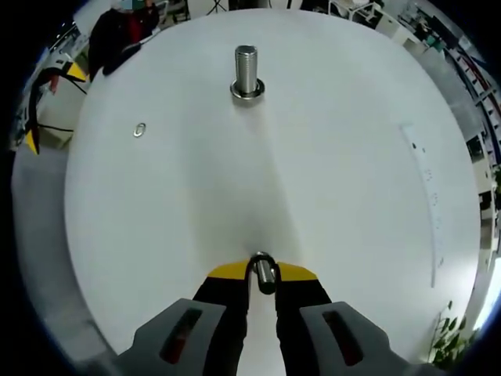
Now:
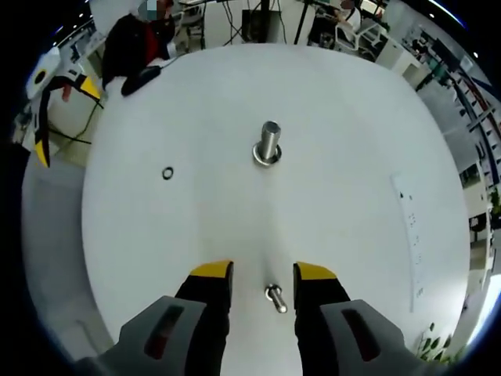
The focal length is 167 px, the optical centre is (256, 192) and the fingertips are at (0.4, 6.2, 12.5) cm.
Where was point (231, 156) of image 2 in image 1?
[209, 100]
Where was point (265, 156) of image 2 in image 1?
[245, 90]
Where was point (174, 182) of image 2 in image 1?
[148, 137]
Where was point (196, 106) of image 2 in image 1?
[176, 63]
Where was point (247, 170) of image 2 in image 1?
[228, 112]
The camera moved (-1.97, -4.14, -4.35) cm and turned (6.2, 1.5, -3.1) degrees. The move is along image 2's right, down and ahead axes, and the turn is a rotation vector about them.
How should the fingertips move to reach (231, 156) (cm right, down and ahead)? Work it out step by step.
Same point in image 1: (209, 100)
Lens distortion: too large to triangulate
Estimated depth: about 21.7 cm
Right of the camera: about -3.4 cm
Down from the camera: about -4.8 cm
Offset = (right, down, depth) - fingertips = (-3.4, -4.8, 21.7) - (0.4, 6.2, 12.5) = (-3.8, -11.0, 9.2) cm
Between the fingers? no
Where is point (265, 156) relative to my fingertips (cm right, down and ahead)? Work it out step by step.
Same point in image 1: (245, 90)
Lens distortion: too large to triangulate
Estimated depth: about 19.4 cm
Right of the camera = (x - centre x) * depth / focal length = (265 - 256) * 19.4 / 167 = 1.0 cm
Down from the camera = (y - centre y) * depth / focal length = (156 - 192) * 19.4 / 167 = -4.2 cm
Offset = (right, down, depth) - fingertips = (1.0, -4.2, 19.4) - (0.4, 6.2, 12.5) = (0.6, -10.4, 6.9) cm
Between the fingers? no
